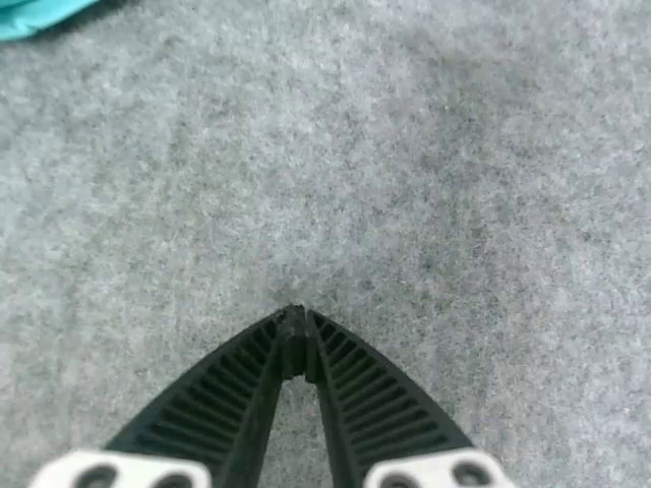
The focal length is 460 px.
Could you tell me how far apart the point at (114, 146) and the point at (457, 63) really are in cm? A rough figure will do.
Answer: 11 cm
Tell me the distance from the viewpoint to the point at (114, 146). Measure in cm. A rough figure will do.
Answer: 13 cm
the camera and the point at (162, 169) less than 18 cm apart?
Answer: Yes
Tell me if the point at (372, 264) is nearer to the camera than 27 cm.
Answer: Yes
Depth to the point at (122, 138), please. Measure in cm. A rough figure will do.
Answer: 13 cm
